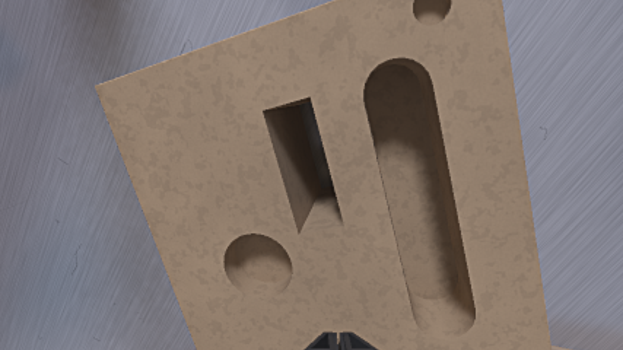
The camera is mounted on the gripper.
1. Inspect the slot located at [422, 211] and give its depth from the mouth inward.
1 in.
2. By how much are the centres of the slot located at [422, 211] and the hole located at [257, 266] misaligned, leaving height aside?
3 in.
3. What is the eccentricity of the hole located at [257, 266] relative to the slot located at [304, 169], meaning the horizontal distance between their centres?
2 in.
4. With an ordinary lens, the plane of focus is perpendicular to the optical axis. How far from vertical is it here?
74 deg.
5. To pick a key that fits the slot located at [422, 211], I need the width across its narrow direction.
1 in.
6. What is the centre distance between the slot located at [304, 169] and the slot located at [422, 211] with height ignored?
2 in.
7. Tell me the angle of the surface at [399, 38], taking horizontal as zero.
0 deg.
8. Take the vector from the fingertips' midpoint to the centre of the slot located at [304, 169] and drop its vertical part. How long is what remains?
2 in.
